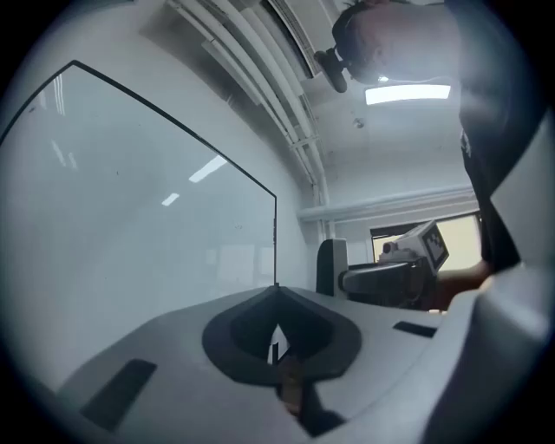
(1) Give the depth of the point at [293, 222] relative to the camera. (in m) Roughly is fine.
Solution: 2.0
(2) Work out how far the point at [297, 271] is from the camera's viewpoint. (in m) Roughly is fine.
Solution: 1.9
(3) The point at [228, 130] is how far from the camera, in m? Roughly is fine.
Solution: 1.0
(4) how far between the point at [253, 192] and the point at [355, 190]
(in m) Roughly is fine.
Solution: 2.1
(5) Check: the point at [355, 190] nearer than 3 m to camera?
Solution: yes
